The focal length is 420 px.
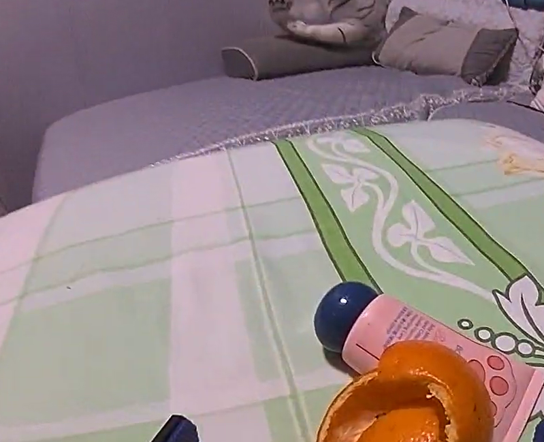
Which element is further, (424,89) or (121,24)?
(121,24)

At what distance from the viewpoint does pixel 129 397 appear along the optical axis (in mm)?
174

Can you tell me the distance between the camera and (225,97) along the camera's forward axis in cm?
127.4

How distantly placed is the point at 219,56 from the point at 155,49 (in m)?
0.287

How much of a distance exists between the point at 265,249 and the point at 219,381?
0.102 meters

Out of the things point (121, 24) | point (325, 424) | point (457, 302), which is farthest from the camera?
point (121, 24)

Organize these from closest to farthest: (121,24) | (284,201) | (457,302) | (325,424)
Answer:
(325,424), (457,302), (284,201), (121,24)

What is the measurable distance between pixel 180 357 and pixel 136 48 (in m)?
1.643

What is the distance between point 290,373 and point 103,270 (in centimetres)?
15.8

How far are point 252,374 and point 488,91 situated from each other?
4.353 ft

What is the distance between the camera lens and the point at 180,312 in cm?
22.0

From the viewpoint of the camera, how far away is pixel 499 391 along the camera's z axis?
13.8 centimetres

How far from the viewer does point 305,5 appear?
5.120 feet

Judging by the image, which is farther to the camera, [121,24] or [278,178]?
[121,24]

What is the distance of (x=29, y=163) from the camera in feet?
4.914

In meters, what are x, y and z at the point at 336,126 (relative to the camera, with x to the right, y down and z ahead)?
(0.141, -0.220, 0.946)

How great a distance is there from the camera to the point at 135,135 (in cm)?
102.3

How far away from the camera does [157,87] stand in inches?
65.06

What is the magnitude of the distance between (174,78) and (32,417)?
5.527 ft

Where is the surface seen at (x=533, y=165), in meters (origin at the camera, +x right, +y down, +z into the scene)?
(0.224, -0.058, 0.316)

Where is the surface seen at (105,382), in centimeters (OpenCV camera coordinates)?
(-8.5, 7.3, 18.3)

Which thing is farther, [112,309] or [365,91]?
[365,91]

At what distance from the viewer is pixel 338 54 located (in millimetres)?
1627
